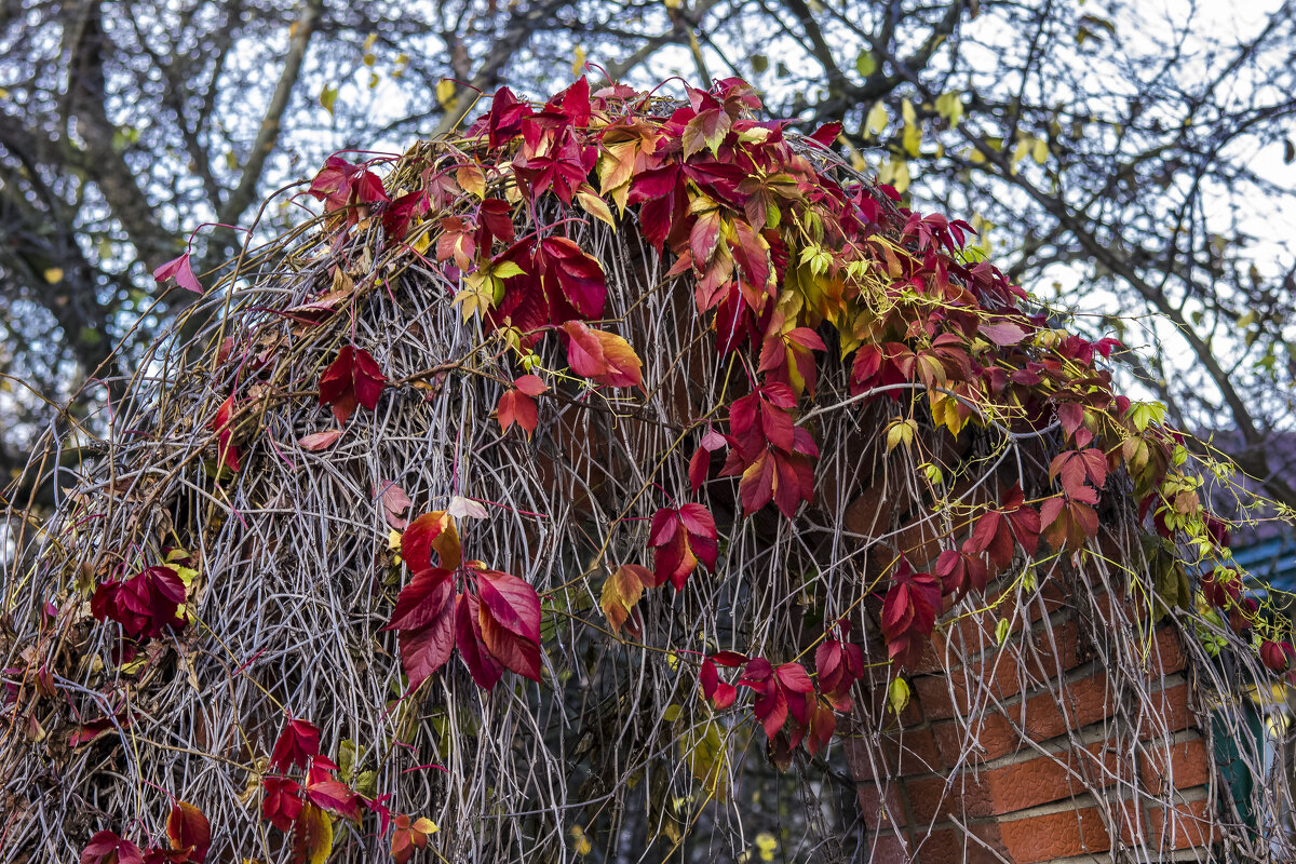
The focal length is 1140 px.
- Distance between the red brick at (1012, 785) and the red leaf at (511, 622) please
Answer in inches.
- 24.5 inches
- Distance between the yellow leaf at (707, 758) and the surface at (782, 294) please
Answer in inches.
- 19.6 inches
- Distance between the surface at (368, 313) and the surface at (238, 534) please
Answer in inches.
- 10.4 inches
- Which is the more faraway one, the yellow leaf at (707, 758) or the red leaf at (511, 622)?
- the yellow leaf
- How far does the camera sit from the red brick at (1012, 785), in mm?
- 1261 millimetres
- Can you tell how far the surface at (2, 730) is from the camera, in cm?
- 114.9 centimetres
